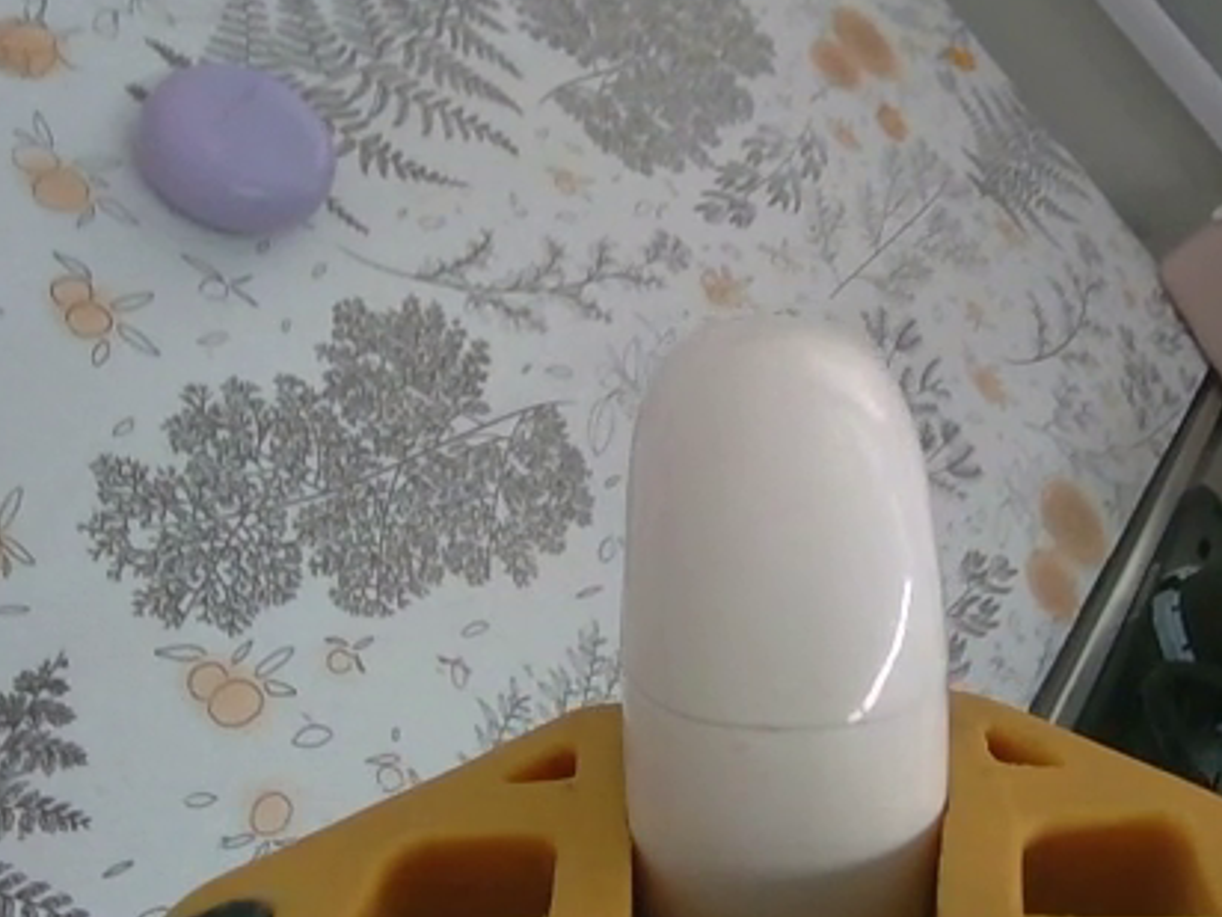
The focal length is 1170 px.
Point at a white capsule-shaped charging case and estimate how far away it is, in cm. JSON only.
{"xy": [787, 603], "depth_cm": 6.7}
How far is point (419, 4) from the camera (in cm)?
40.2
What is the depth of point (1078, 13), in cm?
77.0
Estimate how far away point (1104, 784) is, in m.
0.074
